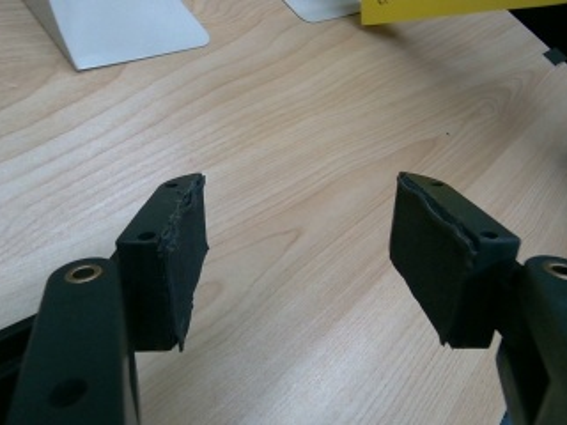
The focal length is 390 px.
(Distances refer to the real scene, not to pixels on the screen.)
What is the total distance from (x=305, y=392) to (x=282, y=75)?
0.595 ft

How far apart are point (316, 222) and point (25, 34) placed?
0.547 feet

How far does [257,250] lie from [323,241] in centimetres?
3.5

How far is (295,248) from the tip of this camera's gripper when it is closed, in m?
0.071

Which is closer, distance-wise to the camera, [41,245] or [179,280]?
[179,280]

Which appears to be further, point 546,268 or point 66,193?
point 66,193

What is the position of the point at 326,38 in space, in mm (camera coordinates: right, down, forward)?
(32, -129, 283)

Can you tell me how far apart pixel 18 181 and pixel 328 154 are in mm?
151

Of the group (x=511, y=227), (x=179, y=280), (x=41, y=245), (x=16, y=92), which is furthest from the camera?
(x=511, y=227)

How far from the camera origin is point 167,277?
77mm

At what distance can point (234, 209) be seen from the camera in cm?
17.9

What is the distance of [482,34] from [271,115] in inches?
12.53

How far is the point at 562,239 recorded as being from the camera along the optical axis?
274 millimetres

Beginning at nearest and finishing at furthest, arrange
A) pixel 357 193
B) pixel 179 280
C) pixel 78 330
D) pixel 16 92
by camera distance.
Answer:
pixel 78 330, pixel 179 280, pixel 16 92, pixel 357 193

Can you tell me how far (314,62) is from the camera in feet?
0.857

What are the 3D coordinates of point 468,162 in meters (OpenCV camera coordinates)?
(0.131, -0.036, 0.276)

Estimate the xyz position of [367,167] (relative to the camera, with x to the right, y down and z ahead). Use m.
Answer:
(0.050, -0.027, 0.230)

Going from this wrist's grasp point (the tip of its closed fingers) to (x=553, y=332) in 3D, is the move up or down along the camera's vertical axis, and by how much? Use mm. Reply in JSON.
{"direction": "down", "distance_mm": 17}

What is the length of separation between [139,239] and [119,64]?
0.503ft

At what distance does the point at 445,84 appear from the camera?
321mm

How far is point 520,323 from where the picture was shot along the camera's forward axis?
7.3 centimetres

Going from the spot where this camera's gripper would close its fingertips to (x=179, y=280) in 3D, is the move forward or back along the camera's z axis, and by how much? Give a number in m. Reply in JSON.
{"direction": "back", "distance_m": 0.026}

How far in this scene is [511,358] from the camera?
0.238 feet

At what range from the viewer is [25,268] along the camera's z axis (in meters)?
0.133

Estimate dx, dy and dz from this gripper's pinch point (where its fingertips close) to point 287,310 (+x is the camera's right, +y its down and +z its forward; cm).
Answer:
(-0.5, 4.0, 5.3)

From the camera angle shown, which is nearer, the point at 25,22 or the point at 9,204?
the point at 9,204

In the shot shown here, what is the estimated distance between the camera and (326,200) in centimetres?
20.4
